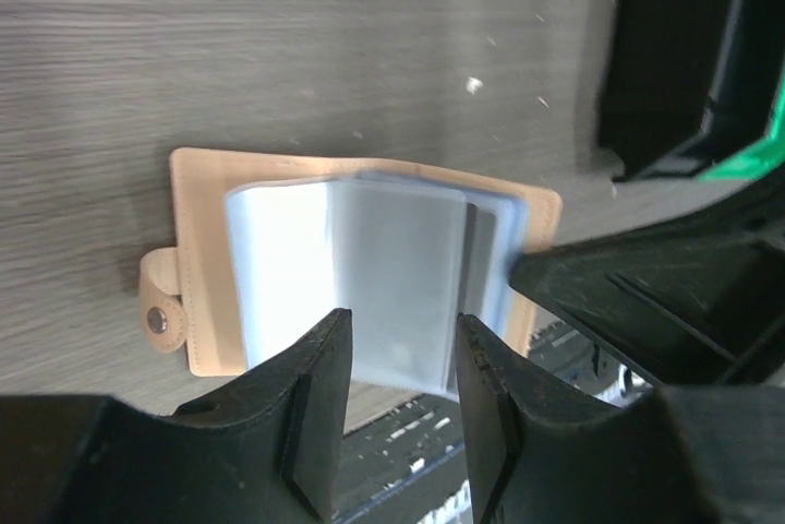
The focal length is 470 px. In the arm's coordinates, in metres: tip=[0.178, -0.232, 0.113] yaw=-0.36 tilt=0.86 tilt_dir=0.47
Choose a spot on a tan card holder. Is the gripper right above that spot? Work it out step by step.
Tan card holder: pixel (190, 316)
Spot straight below the gripper: (273, 255)
Error right in the image ≈ -0.044 m
Error up in the image ≈ -0.017 m
Image right, in the arm's axes = (cos(yaw), sin(yaw)) = (cos(-0.36), sin(-0.36)) = (0.936, -0.352)
Image up, in the arm's axes = (-sin(yaw), cos(yaw)) = (0.352, 0.936)
Move = error right · image right + error up · image up = -0.044 · (0.936, -0.352) + (-0.017) · (0.352, 0.936) = (-0.047, 0.000) m
New position = tip + move = (0.178, -0.232) + (-0.047, 0.000) = (0.131, -0.232) m
Length of the move = √((-0.047)² + 0.000²) = 0.047 m
Lined up (within 0.02 m)? 0.047 ≥ 0.02, so no
